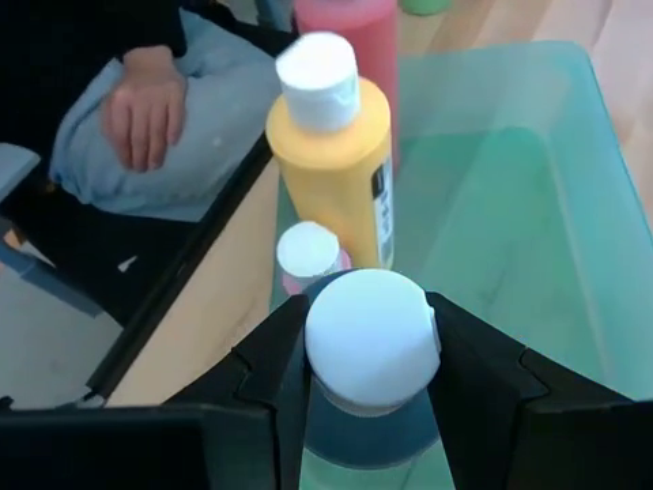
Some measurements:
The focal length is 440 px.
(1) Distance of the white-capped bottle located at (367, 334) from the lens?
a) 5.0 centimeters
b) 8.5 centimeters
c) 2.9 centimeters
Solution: b
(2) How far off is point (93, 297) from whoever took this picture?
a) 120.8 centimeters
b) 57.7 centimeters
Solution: b
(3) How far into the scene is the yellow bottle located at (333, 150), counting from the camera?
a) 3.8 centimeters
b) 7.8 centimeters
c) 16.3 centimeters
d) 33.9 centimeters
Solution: c
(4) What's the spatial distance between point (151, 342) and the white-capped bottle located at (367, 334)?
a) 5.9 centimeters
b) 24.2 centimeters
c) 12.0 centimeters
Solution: b
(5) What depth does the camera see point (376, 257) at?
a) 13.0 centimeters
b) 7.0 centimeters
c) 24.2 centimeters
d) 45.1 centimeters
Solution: c
